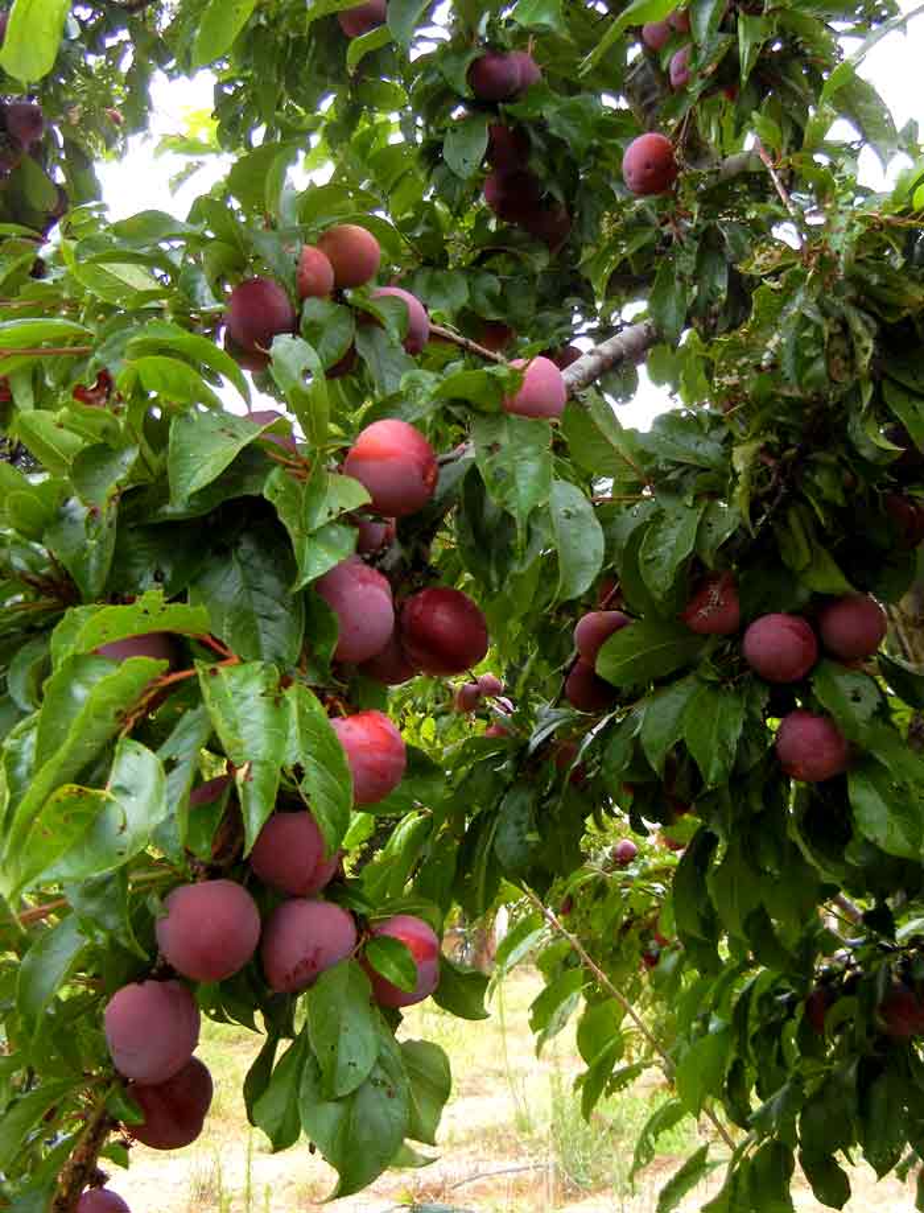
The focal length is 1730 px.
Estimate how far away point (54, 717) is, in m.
0.695
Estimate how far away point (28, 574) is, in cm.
81.5
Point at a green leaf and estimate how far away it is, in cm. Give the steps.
Position in the image: (342, 1028)
Edges: (342, 961), (342, 1096)
Apparent size = 1096 - 961 = 135 px
Actual size ≈ 6.1 cm
Distance from the camera = focal length * actual size / apparent size = 1730 * 6.1 / 135 = 78.2 cm
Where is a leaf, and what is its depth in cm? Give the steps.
Position in the image: (250, 733)
Edges: (238, 665), (252, 845)
Apparent size = sqrt((252 - 238)^2 + (845 - 665)^2) = 181 px
Actual size ≈ 7.3 cm
Distance from the camera = focal length * actual size / apparent size = 1730 * 7.3 / 181 = 69.8 cm
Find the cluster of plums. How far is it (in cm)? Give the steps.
Position in the image: (226, 949)
Edges: (126, 1079), (337, 867)
Apparent size = sqrt((337 - 126)^2 + (1079 - 867)^2) = 299 px
Actual size ≈ 14.0 cm
Distance from the camera = focal length * actual size / apparent size = 1730 * 14.0 / 299 = 81.0 cm
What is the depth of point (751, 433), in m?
1.078
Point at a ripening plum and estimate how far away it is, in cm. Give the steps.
Position in the image: (358, 609)
Edges: (347, 557), (367, 660)
Apparent size = sqrt((367 - 347)^2 + (660 - 557)^2) = 105 px
Actual size ≈ 5.1 cm
Distance from the camera = focal length * actual size / apparent size = 1730 * 5.1 / 105 = 84.0 cm
